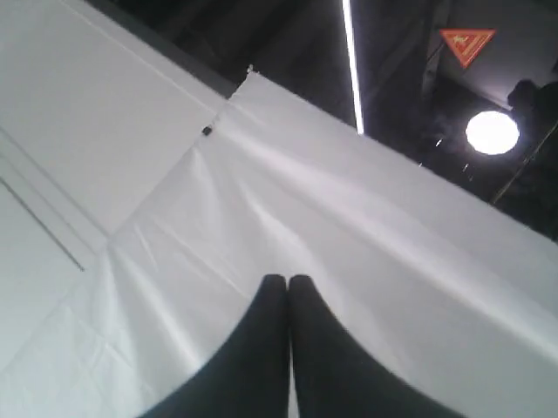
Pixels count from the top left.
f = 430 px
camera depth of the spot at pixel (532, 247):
534 mm
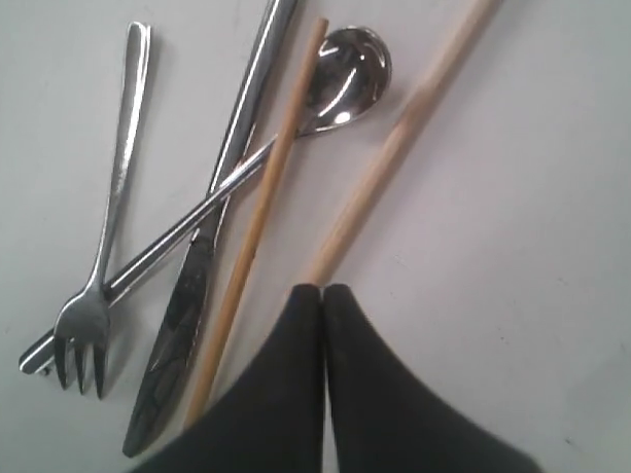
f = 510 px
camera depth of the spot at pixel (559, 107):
200 mm
